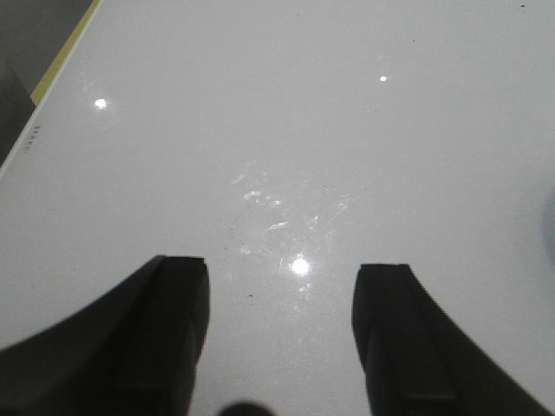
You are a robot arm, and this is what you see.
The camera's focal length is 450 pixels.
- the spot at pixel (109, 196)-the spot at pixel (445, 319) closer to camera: the spot at pixel (445, 319)
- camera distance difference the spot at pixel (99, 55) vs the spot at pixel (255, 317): 26.8 cm
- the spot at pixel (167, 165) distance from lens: 47.5 cm
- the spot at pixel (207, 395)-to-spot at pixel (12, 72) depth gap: 37.1 cm
